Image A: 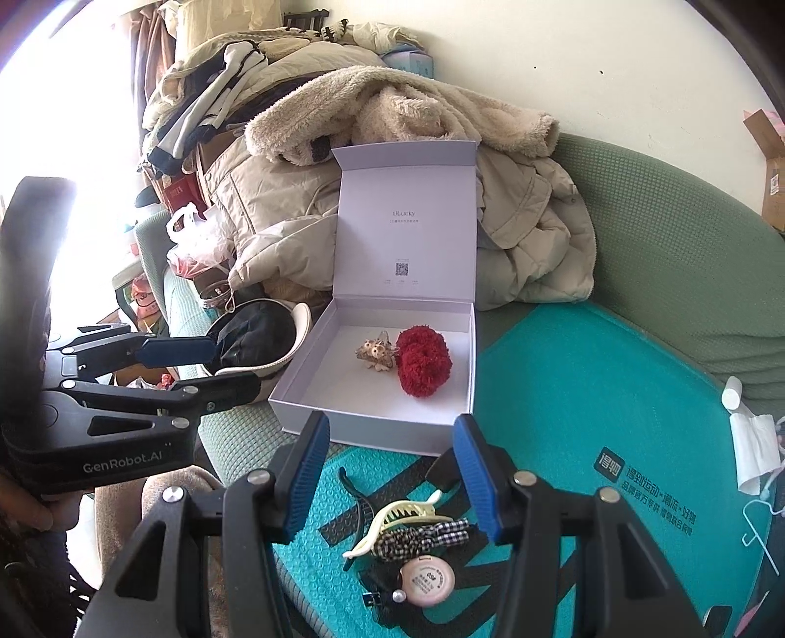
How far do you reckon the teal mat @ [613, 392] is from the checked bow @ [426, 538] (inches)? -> approx. 13.0 in
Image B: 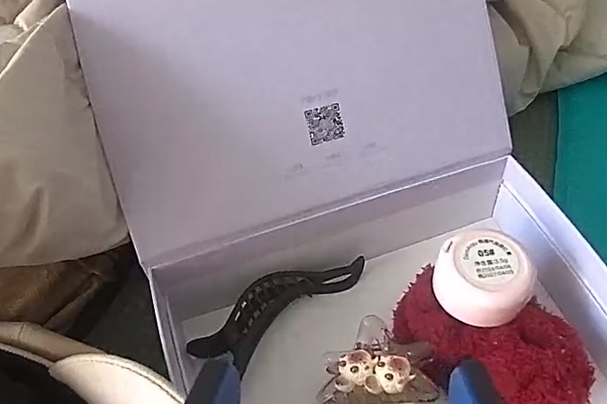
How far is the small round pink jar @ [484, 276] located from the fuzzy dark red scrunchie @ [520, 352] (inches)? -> approx. 1.6 in
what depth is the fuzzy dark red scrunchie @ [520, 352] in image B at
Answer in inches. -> approx. 9.7 in
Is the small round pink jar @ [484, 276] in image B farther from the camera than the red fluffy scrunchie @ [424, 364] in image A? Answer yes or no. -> no
